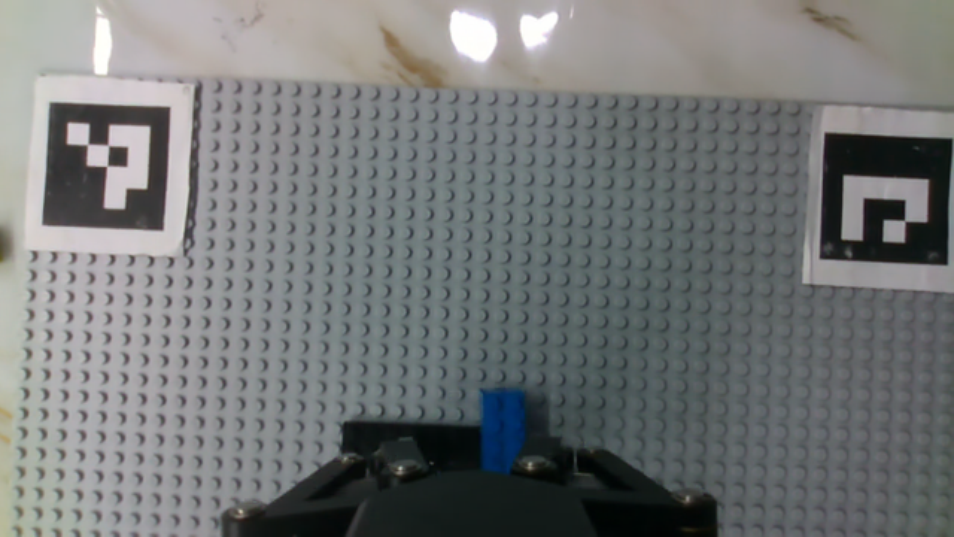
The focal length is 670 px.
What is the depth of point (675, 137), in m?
0.270
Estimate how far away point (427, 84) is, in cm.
27.4
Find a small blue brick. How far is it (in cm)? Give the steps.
Pixel: (501, 402)
Edges: (482, 431), (525, 431)
Apparent span = 525 − 482 = 43 px
Physical span ≈ 1.7 cm
Depth = focal length × physical span / apparent span = 670 × 1.7 / 43 = 26.5 cm
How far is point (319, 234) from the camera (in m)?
0.273
